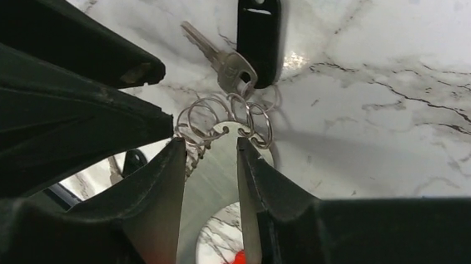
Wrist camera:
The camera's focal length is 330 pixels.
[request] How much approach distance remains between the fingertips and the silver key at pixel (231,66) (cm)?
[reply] 3.7 centimetres more.
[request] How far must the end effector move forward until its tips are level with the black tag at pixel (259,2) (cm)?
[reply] The black tag at pixel (259,2): 4.5 centimetres.
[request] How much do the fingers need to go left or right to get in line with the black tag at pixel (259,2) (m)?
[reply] From here, 0.022 metres right.
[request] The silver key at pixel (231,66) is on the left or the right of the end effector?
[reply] The silver key at pixel (231,66)? right.
